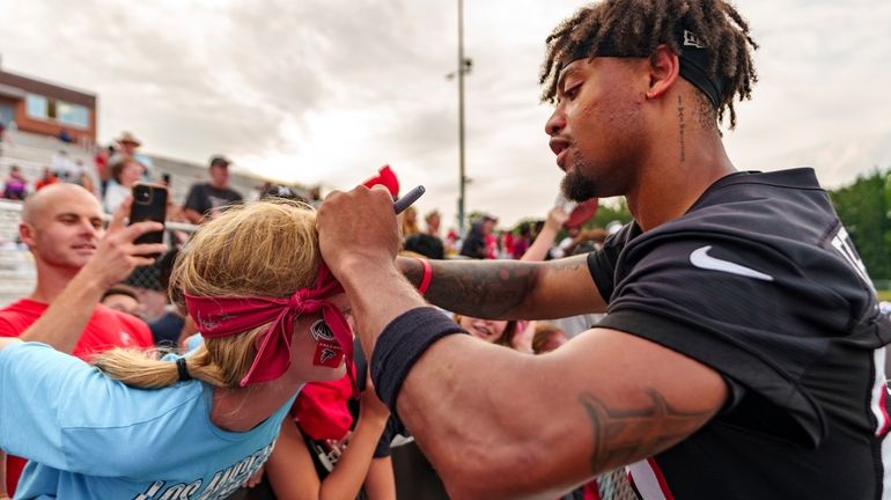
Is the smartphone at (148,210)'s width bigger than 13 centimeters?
no
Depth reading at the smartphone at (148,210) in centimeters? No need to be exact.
approx. 141 centimeters
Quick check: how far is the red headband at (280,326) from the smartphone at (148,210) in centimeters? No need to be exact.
approx. 69 centimeters
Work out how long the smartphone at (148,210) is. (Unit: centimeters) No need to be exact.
approx. 12 centimeters
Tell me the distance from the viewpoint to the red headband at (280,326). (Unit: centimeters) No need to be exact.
approx. 88 centimeters
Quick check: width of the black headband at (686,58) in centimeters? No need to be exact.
approx. 6 centimeters
